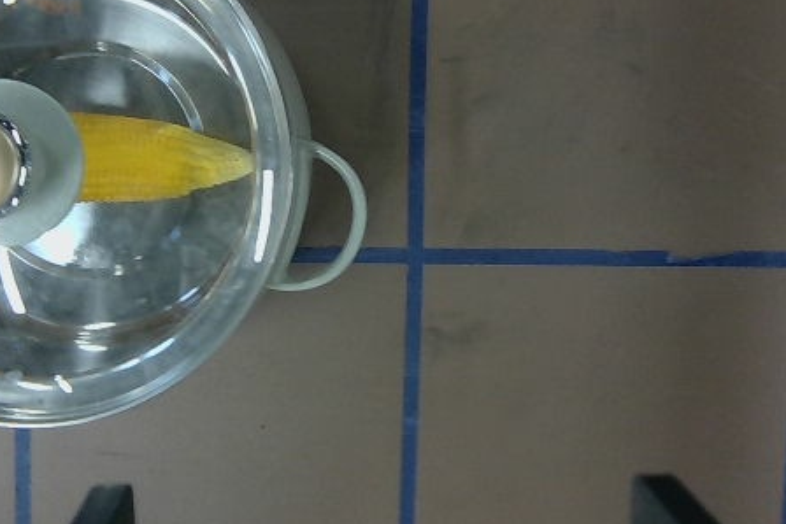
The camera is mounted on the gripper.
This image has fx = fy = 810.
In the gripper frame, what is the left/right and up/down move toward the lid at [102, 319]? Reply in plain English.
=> It's 12.4 cm left and 3.0 cm down in the gripper's frame.
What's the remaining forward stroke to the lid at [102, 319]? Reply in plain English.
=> Roughly 26.0 cm.
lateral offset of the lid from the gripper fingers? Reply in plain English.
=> Something like 12.4 cm left.
